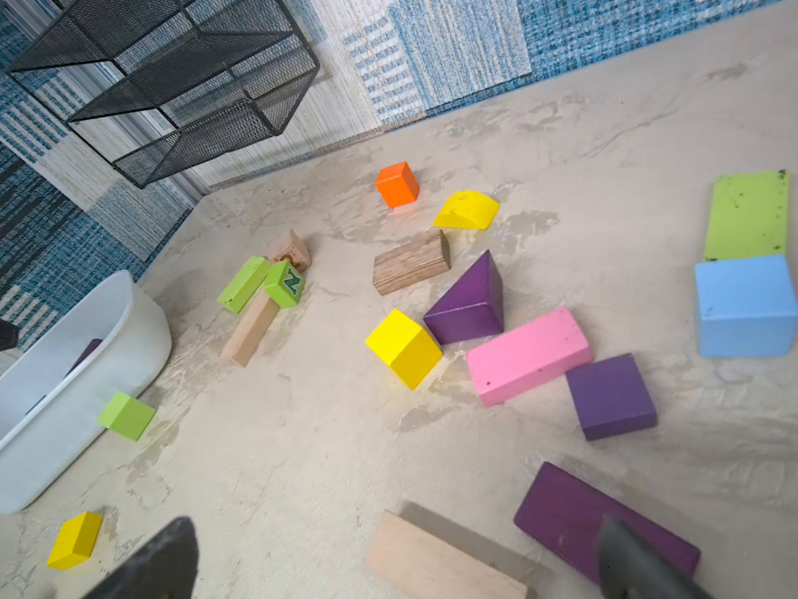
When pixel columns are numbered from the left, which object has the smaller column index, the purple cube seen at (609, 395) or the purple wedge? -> The purple wedge
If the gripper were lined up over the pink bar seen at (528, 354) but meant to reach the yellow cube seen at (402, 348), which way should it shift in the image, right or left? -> Left
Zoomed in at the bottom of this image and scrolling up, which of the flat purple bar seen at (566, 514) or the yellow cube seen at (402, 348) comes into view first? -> The flat purple bar
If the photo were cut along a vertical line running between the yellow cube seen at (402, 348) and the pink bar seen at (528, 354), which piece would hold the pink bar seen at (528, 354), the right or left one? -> Right
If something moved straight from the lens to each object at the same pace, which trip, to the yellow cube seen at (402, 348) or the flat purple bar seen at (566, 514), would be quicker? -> The flat purple bar
